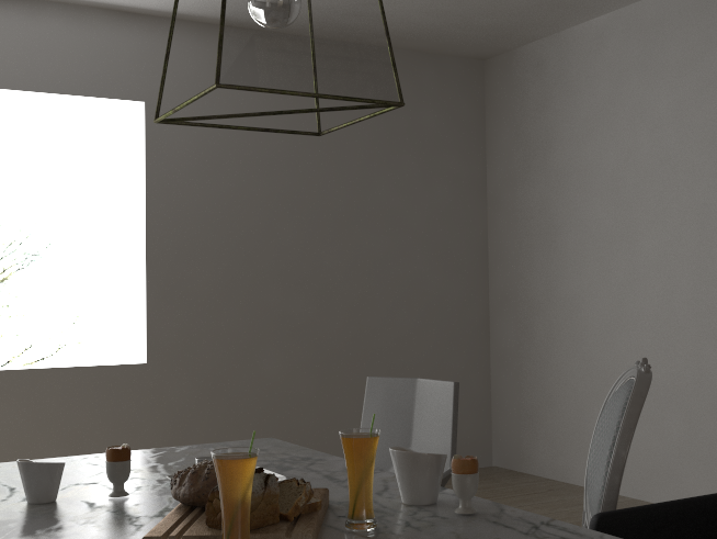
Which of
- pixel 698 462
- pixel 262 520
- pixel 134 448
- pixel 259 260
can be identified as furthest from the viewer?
pixel 259 260

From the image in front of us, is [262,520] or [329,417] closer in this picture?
[262,520]

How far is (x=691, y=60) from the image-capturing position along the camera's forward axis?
4.28 m

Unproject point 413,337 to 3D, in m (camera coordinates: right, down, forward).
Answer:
(0.31, 0.38, 5.41)

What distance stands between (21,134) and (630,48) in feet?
9.87

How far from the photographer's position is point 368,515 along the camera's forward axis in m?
1.62

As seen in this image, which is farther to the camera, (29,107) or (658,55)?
(29,107)

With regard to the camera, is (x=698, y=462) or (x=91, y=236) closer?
(x=698, y=462)

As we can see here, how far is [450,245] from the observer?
5.55 meters

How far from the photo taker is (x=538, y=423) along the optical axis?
5.25m

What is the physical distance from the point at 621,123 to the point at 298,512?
3.54 m

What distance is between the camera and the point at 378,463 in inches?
112

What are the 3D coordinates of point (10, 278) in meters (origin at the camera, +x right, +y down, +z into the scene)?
(-1.69, 0.04, 4.84)

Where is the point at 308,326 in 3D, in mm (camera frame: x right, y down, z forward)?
(-259, 298, 5118)

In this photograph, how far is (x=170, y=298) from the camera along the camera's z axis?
4787mm

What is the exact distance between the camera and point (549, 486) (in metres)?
4.94

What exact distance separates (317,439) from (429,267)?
1149 millimetres

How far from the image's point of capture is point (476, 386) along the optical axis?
5594 millimetres

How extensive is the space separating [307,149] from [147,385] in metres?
1.46

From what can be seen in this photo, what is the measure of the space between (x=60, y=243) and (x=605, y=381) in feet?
9.20

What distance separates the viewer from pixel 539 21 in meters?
4.90

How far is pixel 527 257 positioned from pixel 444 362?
0.76 metres

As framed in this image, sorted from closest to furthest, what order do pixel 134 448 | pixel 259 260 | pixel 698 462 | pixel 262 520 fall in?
pixel 262 520
pixel 698 462
pixel 134 448
pixel 259 260
